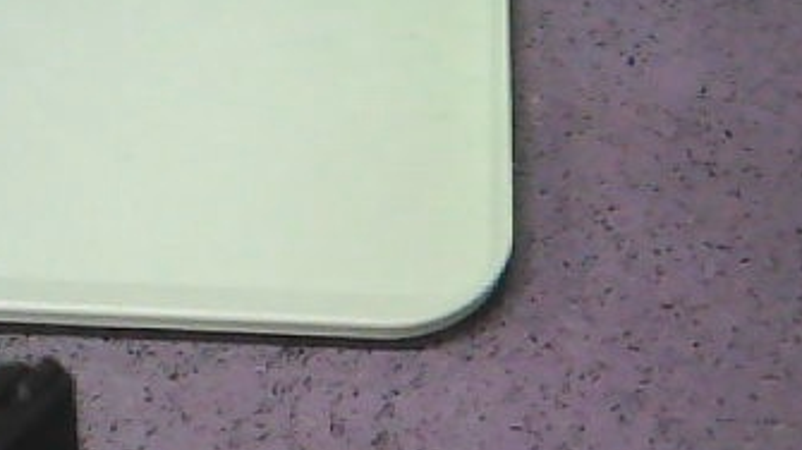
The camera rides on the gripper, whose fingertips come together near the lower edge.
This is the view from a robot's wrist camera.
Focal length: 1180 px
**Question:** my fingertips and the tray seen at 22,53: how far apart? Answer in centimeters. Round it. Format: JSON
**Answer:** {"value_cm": 31}

